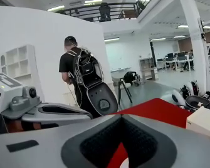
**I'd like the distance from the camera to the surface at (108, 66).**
221.4cm

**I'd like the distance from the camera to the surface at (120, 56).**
469.8cm

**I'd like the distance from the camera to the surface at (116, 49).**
465.4cm

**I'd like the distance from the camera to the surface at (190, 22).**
119.0cm

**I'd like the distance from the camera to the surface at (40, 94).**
215.6cm

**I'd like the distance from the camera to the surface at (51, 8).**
529.0cm

